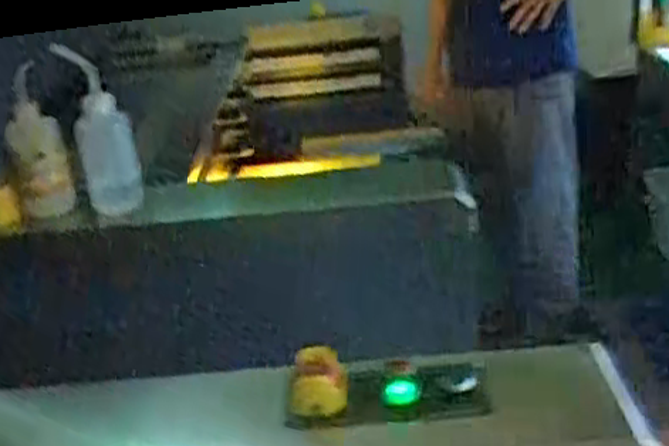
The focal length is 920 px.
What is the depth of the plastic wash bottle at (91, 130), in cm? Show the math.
Edges: (67, 46), (113, 217)
Real size ≈ 24.9 cm
Apparent size = √((113 - 67)² + (217 - 46)²) = 177 px
Distance from the camera = focal length · real size / apparent size = 920 · 24.9 / 177 = 129.4 cm
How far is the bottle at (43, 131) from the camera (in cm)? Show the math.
Edges: (19, 66), (58, 217)
Real size ≈ 21.7 cm
Apparent size = √((58 - 19)² + (217 - 66)²) = 156 px
Distance from the camera = focal length · real size / apparent size = 920 · 21.7 / 156 = 128.0 cm
